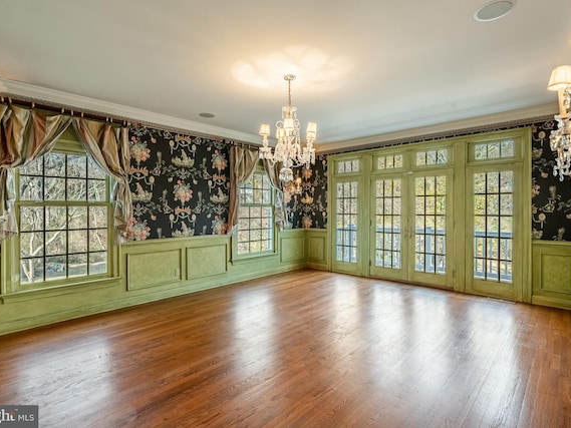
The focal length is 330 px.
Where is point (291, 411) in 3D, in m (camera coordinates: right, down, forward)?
(0.04, 1.39, 2.31)

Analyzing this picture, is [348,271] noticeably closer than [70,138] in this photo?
No

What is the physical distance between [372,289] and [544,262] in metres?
2.52

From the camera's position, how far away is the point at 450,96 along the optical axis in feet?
14.0

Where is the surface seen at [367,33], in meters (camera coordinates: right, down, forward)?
(0.68, -1.49, 2.70)

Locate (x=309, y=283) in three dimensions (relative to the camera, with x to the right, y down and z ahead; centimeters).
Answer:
(45, 130, 617)

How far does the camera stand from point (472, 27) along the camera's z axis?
8.61 feet

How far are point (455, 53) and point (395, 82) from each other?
76 centimetres

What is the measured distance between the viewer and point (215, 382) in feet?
8.86

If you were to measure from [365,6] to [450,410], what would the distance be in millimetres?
2941

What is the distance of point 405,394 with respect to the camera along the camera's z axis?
251cm

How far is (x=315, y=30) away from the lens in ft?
8.75

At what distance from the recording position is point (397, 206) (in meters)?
6.28

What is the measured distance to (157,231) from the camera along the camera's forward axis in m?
5.21

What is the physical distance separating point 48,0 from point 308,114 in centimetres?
339

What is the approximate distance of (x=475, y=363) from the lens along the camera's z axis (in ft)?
9.76

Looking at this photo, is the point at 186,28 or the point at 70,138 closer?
the point at 186,28

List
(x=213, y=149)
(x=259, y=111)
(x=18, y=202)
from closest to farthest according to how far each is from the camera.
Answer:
(x=18, y=202), (x=259, y=111), (x=213, y=149)

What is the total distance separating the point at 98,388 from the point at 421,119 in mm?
5441

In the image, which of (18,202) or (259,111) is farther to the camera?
(259,111)

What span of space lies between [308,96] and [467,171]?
3084 mm

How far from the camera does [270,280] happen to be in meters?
6.45

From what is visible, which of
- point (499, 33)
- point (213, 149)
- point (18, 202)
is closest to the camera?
point (499, 33)
